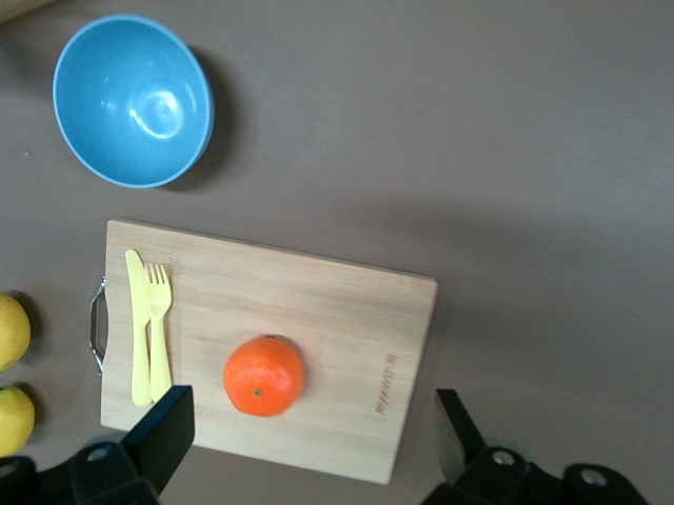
To centre the blue bowl near [132, 92] in the shot, which way should the camera pan, left or right?
left

Which edge of the orange near [263, 376], left or right as the camera sees it, should a person grab to hold it at the end nearest the gripper?
right

